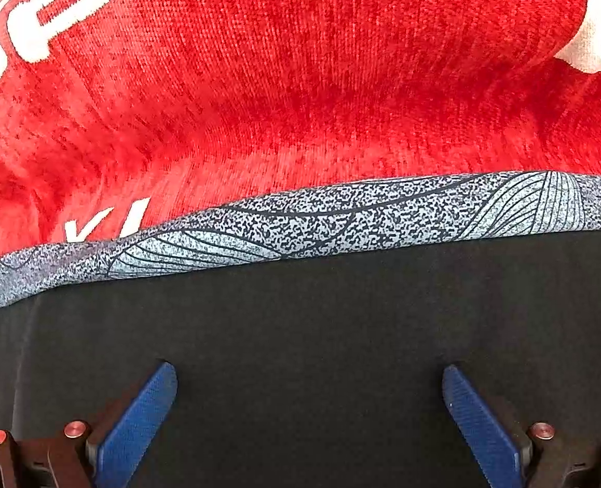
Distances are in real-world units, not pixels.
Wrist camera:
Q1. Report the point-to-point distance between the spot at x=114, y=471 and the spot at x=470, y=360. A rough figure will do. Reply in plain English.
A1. They're about 0.13 m apart.

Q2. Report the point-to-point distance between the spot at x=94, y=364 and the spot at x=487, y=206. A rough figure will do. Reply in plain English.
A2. They're about 0.20 m apart.

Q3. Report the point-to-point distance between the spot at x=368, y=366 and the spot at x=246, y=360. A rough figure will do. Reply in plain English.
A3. They're about 0.05 m apart.

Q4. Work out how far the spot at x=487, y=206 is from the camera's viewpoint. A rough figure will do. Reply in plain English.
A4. Its depth is about 0.13 m.

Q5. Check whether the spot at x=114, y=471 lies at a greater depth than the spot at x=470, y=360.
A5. No.

